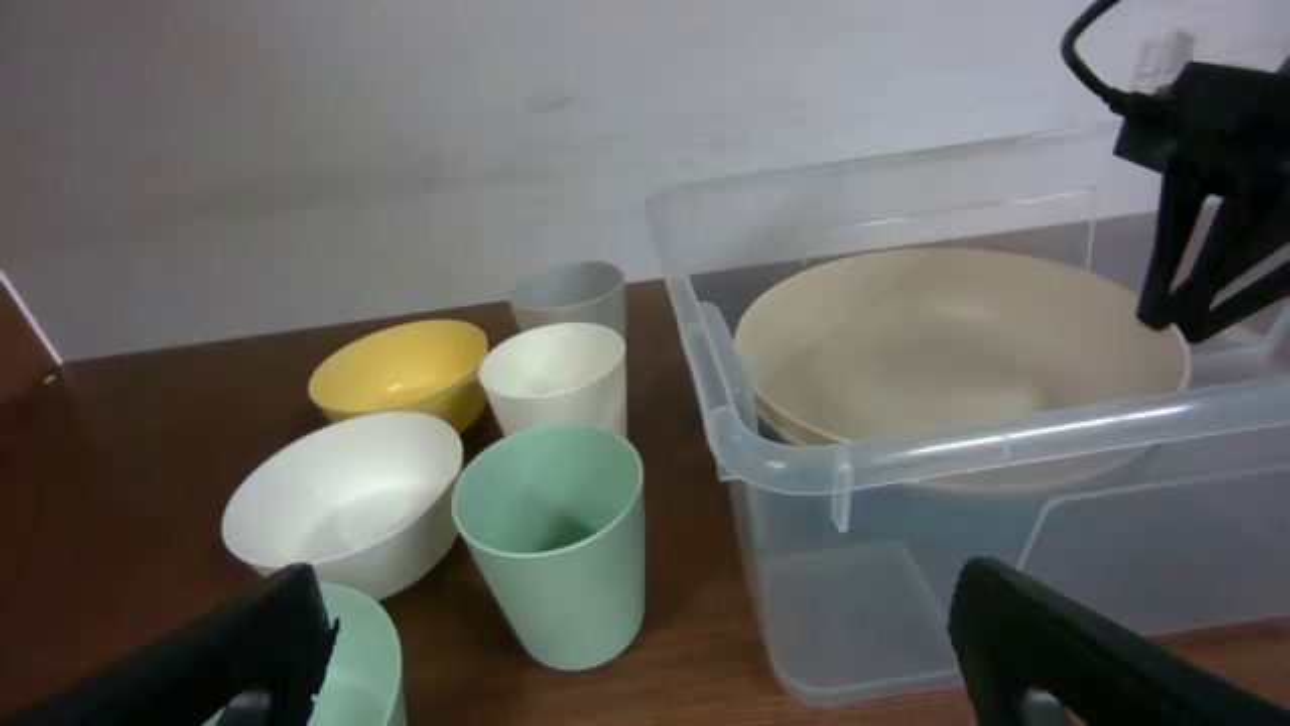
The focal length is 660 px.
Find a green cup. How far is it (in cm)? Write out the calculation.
Position in the image: (549, 503)
Edges: (548, 426), (548, 666)
Span in pixels = 666 - 426 = 240 px
Actual span: about 9.8 cm
Distance = focal length * actual span / span in pixels = 660 * 9.8 / 240 = 27.0 cm
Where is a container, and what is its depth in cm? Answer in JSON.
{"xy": [1153, 535], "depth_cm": 20.3}
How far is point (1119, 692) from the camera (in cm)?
6.4
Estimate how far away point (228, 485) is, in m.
0.418
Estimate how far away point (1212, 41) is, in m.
0.545
